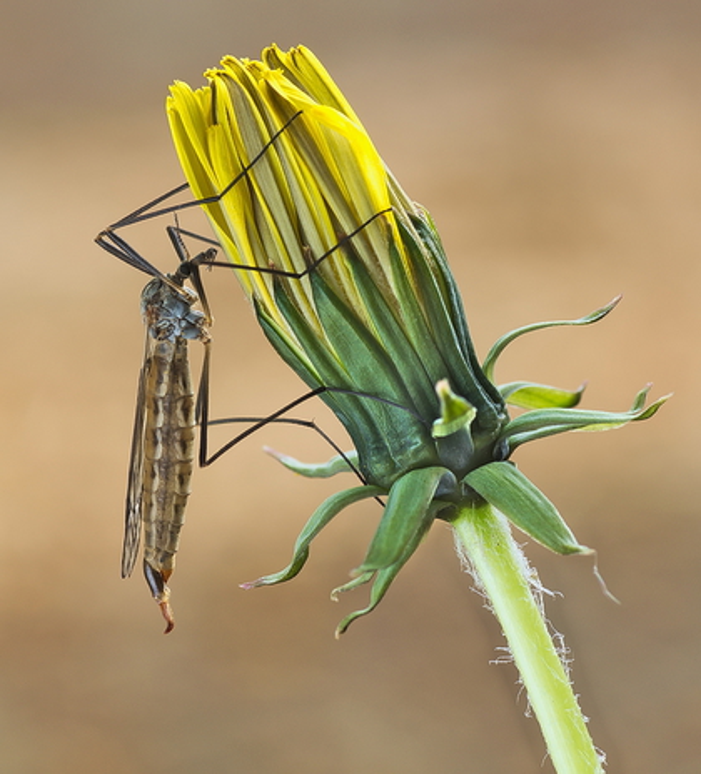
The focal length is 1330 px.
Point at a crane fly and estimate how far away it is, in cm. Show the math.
Pixel: (176, 387)
Endpoints: (166, 633), (276, 132)
Size in the image = sqrt((276 - 166)^2 + (633 - 132)^2) = 513 px
Actual size ≈ 2.9 cm
Depth = focal length * actual size / size in the image = 1330 * 2.9 / 513 = 7.5 cm
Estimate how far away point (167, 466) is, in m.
0.07
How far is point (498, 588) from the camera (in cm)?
5.4
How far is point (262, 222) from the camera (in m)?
0.06
